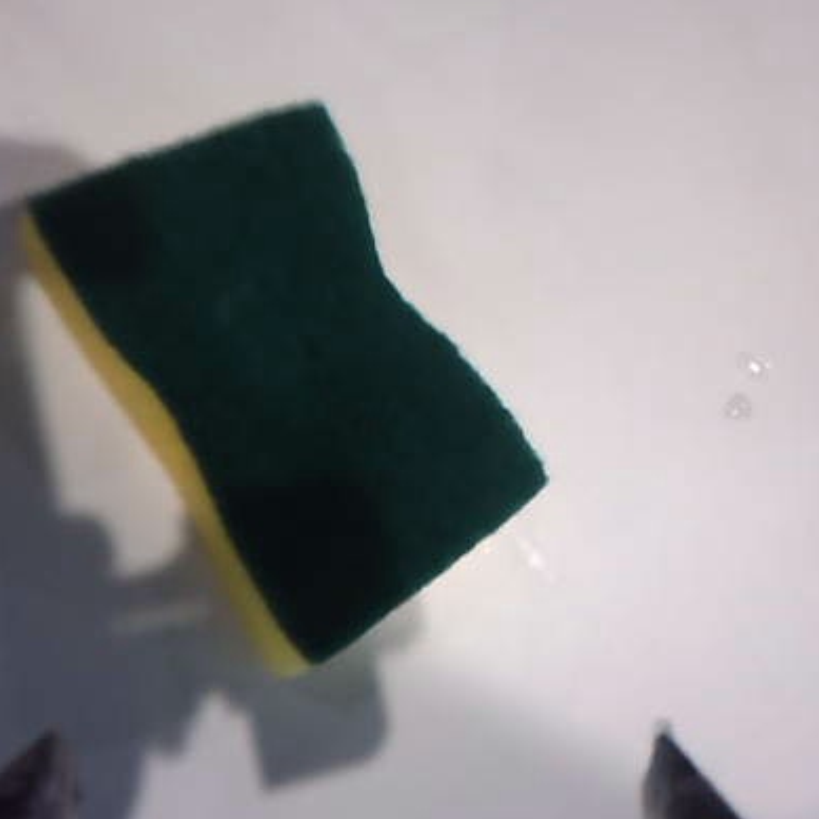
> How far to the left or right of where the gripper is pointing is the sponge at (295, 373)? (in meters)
left: 0.023 meters
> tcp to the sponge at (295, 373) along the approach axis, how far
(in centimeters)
10.8 centimeters
